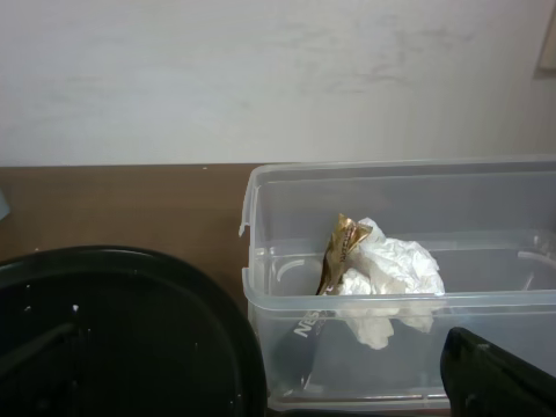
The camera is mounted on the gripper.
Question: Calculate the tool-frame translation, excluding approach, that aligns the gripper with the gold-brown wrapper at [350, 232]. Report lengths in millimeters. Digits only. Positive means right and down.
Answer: 81, 93

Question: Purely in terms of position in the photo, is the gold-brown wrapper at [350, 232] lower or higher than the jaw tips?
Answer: higher

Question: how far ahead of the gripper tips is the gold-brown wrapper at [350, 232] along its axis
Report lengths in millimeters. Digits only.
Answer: 234

